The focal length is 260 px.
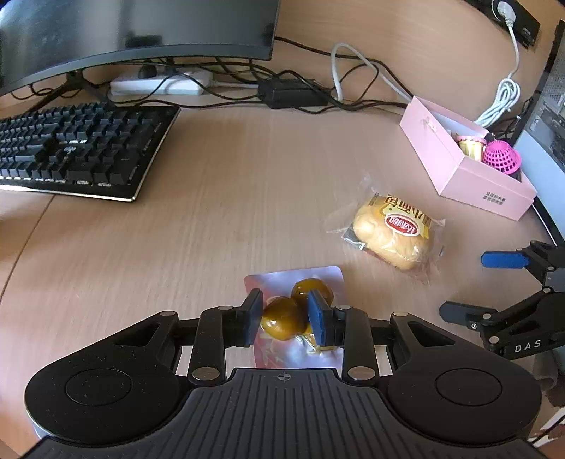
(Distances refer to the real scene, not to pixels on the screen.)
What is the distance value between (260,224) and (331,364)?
4.95 inches

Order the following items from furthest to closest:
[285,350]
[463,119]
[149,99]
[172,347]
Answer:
1. [463,119]
2. [149,99]
3. [285,350]
4. [172,347]

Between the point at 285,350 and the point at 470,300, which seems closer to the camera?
the point at 285,350

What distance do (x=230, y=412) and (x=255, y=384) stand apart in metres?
0.011

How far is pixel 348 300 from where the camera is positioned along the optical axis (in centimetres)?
19.0

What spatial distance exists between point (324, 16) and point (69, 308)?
50.2 cm

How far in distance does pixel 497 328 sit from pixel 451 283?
0.087 metres

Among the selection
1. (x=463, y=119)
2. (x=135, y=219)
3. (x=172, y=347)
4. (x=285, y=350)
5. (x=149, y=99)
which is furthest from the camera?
(x=463, y=119)

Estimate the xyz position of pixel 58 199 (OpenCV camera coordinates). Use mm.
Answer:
(-233, -35, 196)

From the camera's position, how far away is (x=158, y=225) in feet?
0.666

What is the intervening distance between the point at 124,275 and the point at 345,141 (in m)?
0.307

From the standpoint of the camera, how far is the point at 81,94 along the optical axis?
1.092ft

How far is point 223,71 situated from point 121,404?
484 mm

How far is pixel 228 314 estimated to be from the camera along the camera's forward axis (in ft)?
0.324

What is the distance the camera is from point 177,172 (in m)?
0.246

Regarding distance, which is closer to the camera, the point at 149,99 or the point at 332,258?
the point at 332,258

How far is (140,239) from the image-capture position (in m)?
0.191

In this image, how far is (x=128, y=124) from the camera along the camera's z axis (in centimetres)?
22.1

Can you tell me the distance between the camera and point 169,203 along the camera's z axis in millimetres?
220

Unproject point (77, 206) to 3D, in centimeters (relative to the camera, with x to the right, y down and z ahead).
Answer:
(-20.0, -2.6, 19.7)

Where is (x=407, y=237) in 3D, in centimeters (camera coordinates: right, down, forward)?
(9.7, 0.3, 19.3)

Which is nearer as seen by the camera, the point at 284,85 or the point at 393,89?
the point at 284,85

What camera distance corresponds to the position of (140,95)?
0.349 meters
